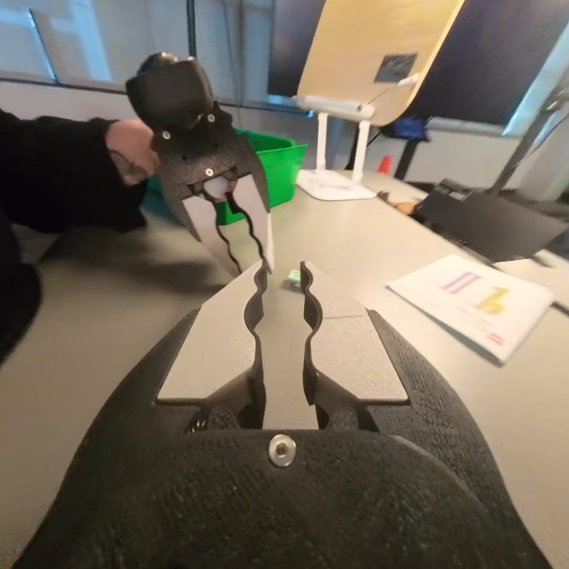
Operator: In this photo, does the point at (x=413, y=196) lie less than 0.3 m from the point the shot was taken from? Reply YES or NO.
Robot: NO
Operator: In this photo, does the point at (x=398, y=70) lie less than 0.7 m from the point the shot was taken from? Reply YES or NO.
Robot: YES
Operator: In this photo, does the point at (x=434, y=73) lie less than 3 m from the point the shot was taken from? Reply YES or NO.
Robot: YES
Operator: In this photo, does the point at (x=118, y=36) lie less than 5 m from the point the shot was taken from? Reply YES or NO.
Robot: YES
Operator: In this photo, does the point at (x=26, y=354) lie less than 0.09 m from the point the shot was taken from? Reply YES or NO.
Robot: NO
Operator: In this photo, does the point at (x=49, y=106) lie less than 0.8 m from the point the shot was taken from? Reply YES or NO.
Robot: NO
